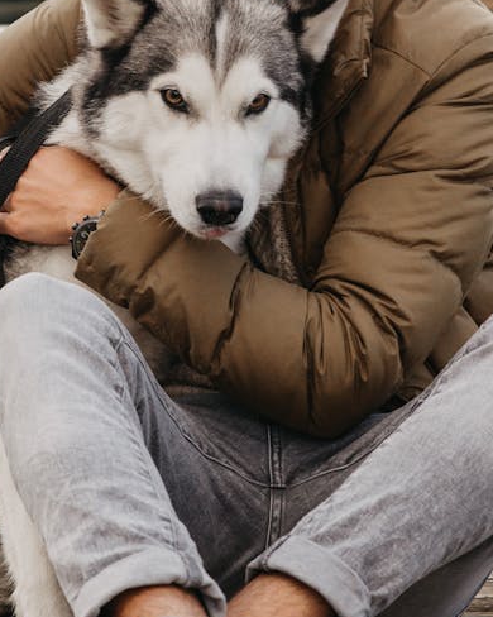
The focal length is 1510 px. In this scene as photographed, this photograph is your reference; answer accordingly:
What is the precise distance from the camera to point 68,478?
87.2 inches

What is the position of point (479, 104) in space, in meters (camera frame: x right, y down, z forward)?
(0.42, -0.37, 2.77)

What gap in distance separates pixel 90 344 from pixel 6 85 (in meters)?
1.08

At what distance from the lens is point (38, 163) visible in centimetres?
295

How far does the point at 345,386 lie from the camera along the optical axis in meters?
2.58

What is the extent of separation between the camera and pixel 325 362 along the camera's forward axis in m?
2.56

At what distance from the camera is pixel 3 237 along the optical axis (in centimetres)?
296

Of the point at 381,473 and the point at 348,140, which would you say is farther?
the point at 348,140

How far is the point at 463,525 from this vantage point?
2.40 metres

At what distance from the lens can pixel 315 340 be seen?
8.39 feet

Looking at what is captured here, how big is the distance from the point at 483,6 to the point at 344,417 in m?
0.86

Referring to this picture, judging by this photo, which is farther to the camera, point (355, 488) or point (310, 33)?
point (310, 33)

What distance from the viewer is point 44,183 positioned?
2.90 metres

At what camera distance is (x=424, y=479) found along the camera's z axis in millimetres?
2370

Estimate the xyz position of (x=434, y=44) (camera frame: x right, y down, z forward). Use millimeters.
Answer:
(343, -483, 2779)

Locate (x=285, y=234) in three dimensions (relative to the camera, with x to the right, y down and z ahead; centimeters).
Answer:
(7, -14, 293)

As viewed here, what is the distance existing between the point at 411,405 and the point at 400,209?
0.34 meters

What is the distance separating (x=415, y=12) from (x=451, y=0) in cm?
8

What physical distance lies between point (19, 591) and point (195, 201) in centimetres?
72

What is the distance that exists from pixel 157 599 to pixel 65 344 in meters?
0.45
